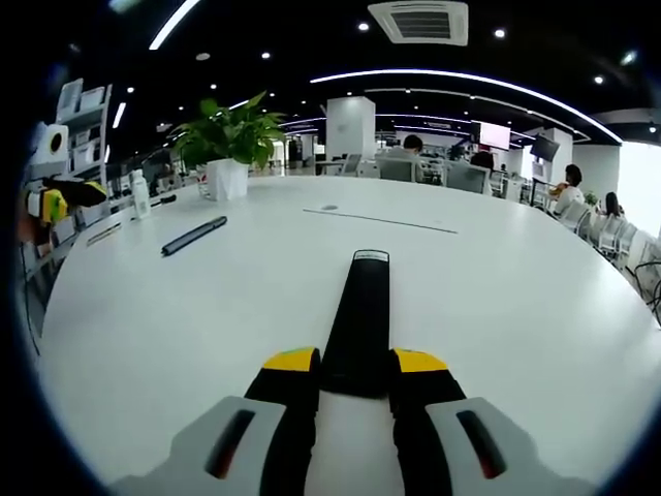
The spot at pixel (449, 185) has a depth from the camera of 190 cm.
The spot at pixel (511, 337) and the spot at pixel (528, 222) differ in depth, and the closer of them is the spot at pixel (511, 337).
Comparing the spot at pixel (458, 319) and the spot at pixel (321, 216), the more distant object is the spot at pixel (321, 216).
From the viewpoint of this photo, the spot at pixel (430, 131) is 537 cm away.
